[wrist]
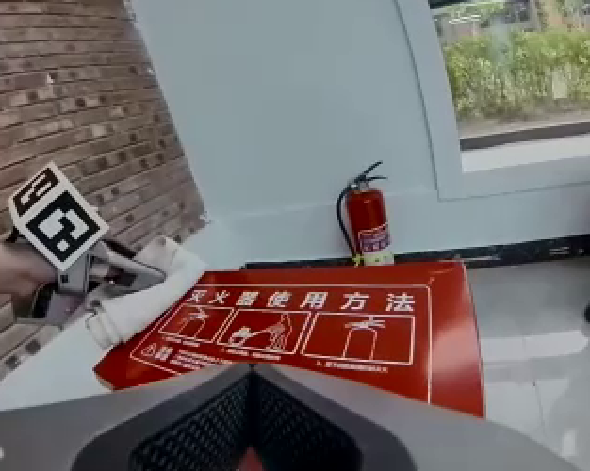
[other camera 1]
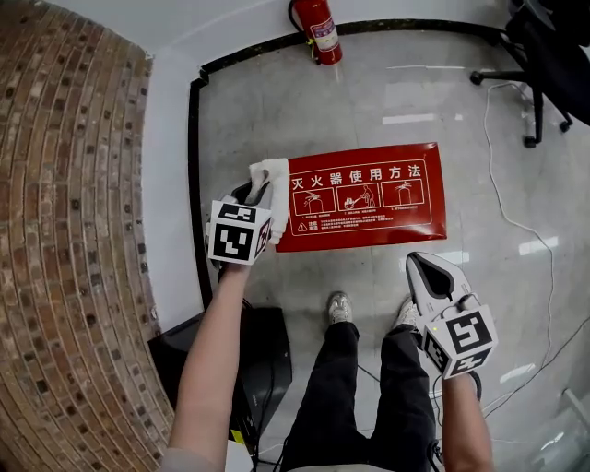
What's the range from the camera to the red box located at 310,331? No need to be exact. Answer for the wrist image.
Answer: Maybe 24 cm.
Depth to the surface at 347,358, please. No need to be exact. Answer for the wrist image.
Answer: I'd say 20 cm.
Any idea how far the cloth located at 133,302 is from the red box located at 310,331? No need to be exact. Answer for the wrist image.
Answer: The distance is about 22 cm.
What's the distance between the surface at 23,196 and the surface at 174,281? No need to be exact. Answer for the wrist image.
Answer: Around 20 cm, point to point.
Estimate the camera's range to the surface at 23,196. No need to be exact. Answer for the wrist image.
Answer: The depth is 20 cm.
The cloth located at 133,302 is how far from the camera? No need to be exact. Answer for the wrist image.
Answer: 30 cm or so.
